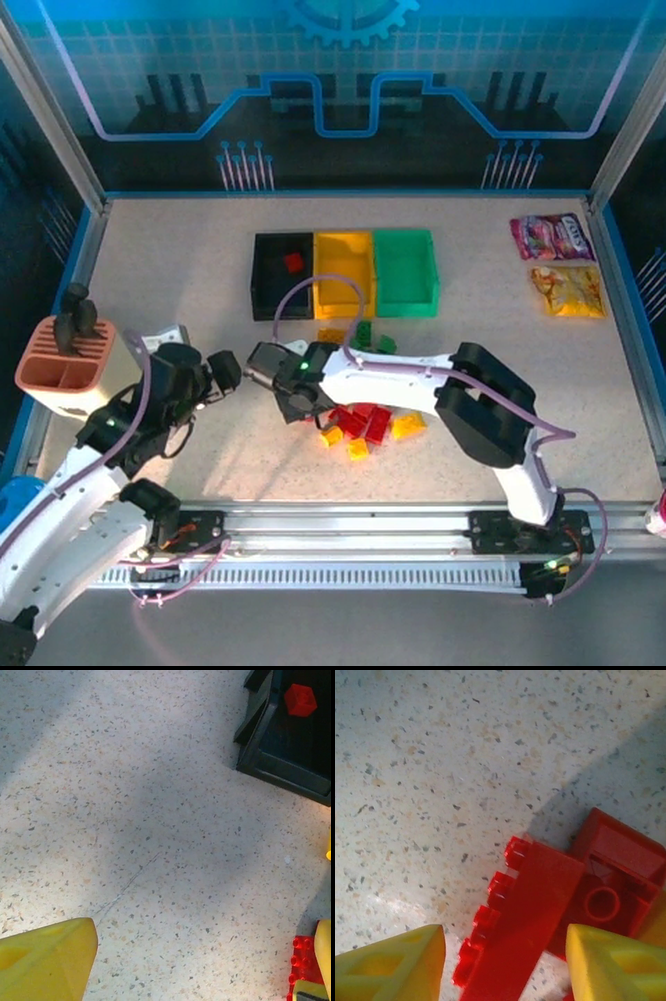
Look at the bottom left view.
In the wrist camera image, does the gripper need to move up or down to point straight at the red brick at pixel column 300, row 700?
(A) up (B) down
A

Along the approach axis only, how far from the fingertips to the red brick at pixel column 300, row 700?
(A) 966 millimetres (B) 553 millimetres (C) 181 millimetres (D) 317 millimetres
D

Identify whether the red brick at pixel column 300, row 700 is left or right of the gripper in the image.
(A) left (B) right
B

